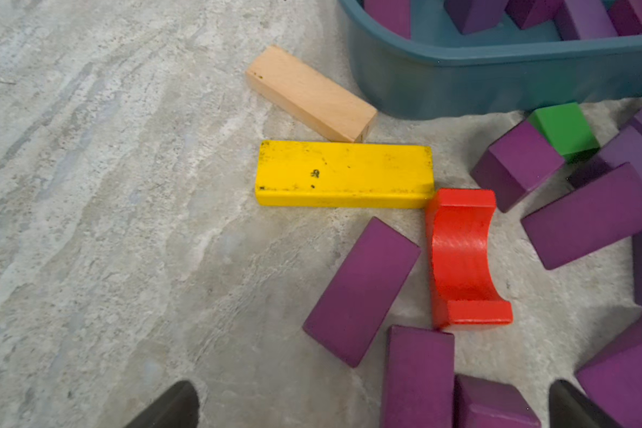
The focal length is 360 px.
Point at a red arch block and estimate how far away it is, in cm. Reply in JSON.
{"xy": [470, 305], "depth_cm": 15.2}
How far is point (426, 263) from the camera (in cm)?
18.4
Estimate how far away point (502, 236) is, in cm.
19.4
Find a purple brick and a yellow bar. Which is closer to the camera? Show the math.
Purple brick: at (351, 309), depth ≈ 15.9 cm
Yellow bar: at (311, 174), depth ≈ 18.1 cm
Depths: 15.9 < 18.1
Closer: purple brick
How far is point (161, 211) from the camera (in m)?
0.183
